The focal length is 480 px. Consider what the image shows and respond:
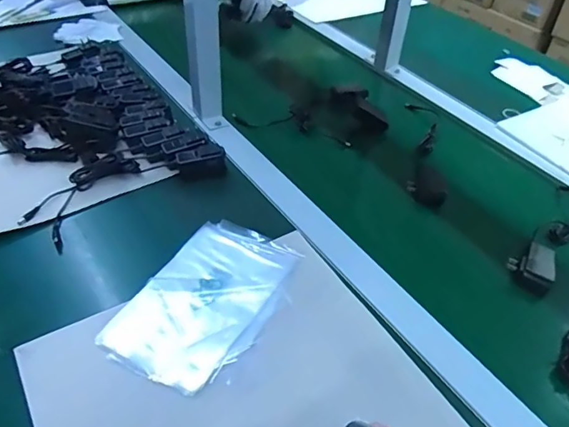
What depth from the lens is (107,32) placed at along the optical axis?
1.100 meters

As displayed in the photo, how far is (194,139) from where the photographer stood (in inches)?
29.46

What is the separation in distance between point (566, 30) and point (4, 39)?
2198 millimetres

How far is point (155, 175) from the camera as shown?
733 millimetres

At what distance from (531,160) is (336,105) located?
371mm

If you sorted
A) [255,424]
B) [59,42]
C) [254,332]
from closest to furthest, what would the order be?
[255,424]
[254,332]
[59,42]

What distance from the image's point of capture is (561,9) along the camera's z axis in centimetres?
209.2

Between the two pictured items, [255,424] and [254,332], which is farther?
[254,332]

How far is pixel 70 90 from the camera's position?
0.792 m

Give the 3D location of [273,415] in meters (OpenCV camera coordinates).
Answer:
(-0.010, 0.204, 0.487)

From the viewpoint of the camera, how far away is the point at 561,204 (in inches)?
31.23

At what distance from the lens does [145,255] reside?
712 millimetres

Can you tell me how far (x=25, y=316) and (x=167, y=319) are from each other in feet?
0.830

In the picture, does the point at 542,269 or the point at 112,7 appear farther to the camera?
the point at 112,7

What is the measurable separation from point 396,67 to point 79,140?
66.7 cm

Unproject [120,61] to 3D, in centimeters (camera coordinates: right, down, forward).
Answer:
(-29.8, -27.8, 89.9)

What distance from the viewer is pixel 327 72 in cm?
147.2

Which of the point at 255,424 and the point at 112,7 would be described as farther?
the point at 112,7

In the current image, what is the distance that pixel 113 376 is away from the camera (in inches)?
20.40

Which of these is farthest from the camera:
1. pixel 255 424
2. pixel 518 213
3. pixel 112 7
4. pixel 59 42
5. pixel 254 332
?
pixel 112 7

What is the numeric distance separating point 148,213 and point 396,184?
39.1cm

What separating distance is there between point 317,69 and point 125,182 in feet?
2.912

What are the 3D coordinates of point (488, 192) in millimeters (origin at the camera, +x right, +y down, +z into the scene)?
(371, -39, 854)
